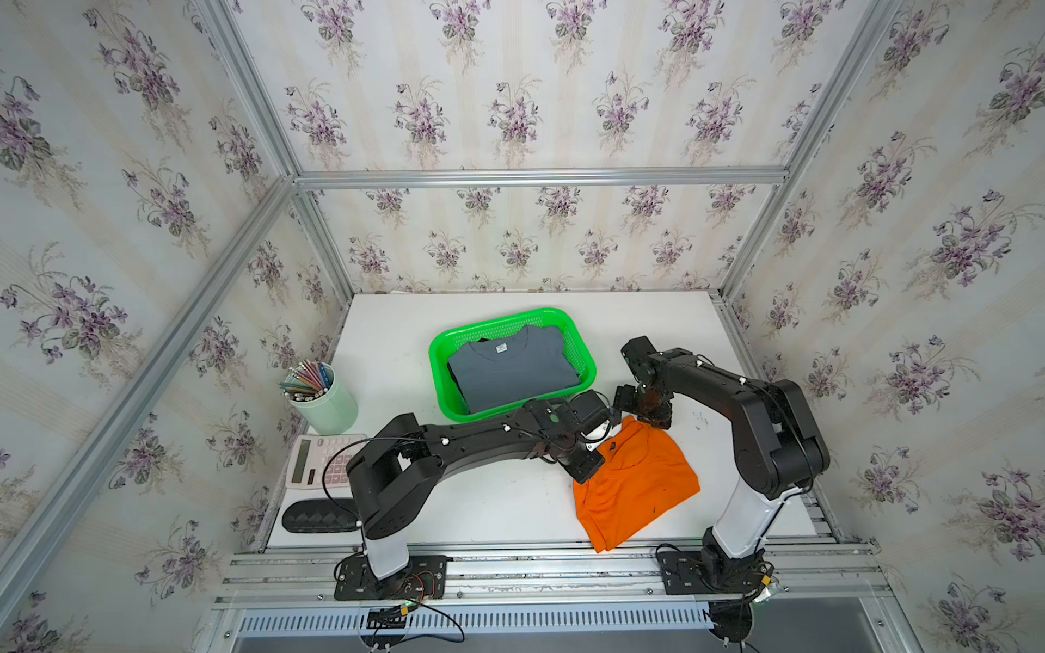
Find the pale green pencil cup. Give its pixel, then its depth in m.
(314, 388), 0.892 m
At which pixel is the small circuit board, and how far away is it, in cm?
(387, 618), 73.0 cm
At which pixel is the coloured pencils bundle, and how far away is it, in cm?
(311, 380), 88.3 cm
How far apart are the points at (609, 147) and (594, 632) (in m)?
1.002
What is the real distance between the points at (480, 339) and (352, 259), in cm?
48.3
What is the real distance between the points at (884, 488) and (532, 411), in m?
0.713
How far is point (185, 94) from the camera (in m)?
0.669
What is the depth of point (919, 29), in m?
0.685
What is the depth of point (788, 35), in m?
0.774
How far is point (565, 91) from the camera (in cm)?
85.1
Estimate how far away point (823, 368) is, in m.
0.906
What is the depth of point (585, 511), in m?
0.814
